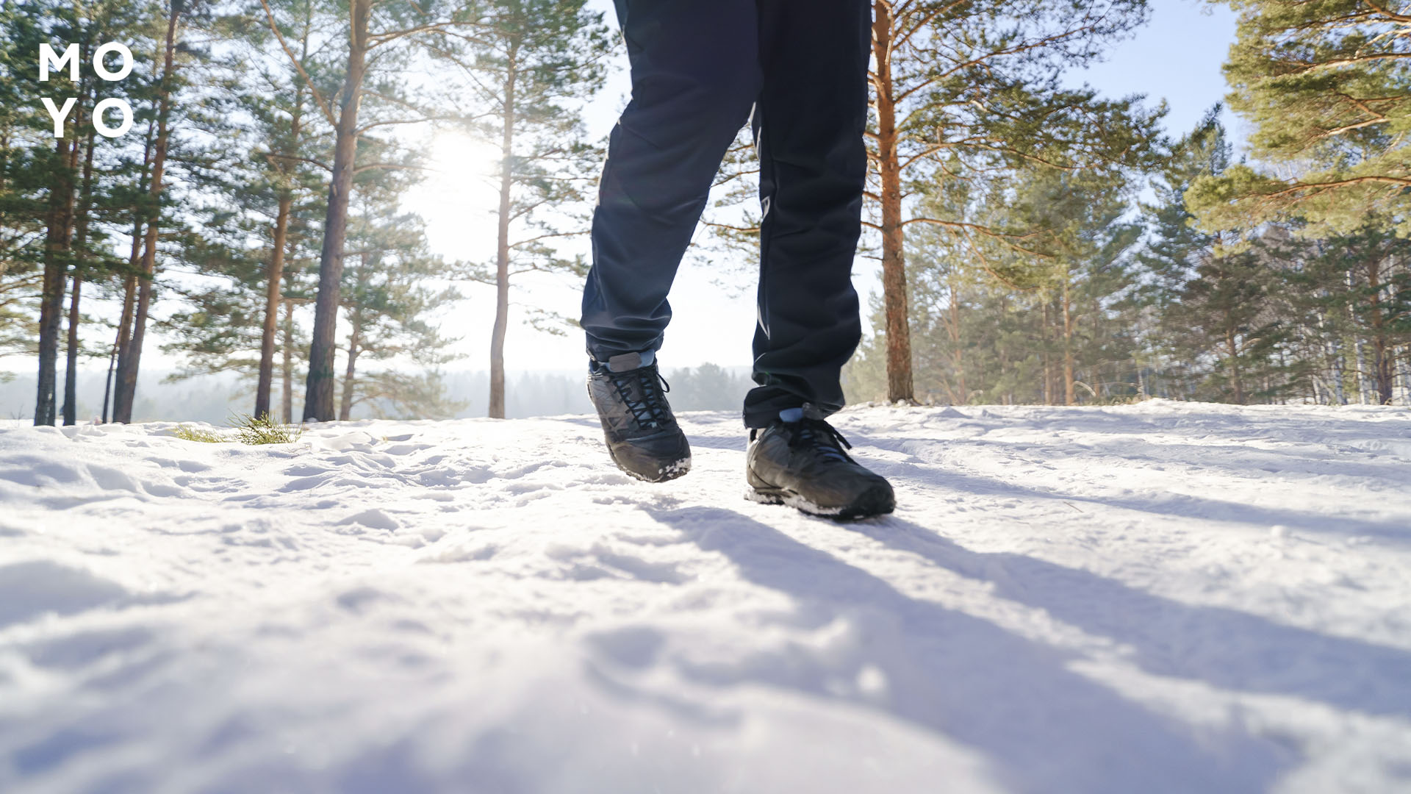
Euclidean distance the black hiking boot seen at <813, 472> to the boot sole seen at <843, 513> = 8 centimetres
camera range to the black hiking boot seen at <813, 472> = 110 centimetres
